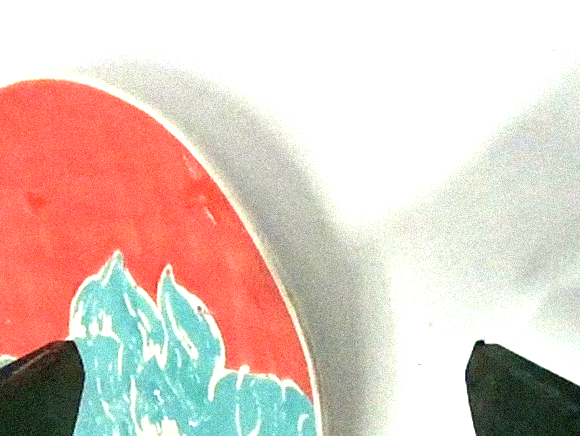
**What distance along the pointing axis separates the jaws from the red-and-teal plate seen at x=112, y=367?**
4.8 centimetres.

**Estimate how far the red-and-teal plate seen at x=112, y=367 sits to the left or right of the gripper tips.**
5.9 centimetres to the left.

